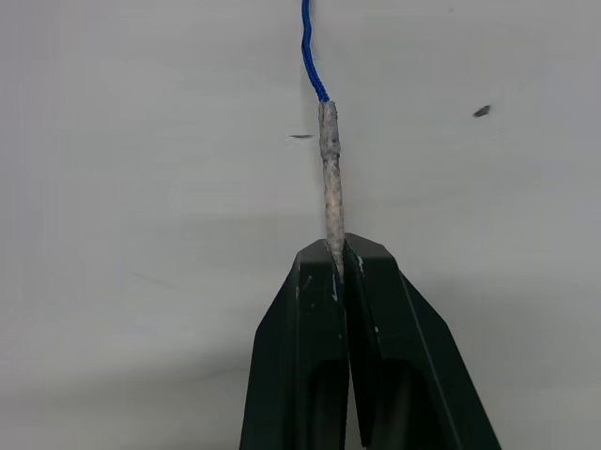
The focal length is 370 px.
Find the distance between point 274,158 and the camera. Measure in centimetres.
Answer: around 10.9 cm
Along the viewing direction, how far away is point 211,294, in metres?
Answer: around 0.097 m
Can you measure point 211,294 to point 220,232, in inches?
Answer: around 0.7 in
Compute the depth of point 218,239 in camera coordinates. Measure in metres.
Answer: around 0.102 m
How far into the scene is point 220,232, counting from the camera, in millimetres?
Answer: around 103 mm
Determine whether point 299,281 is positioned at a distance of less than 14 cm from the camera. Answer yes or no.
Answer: yes
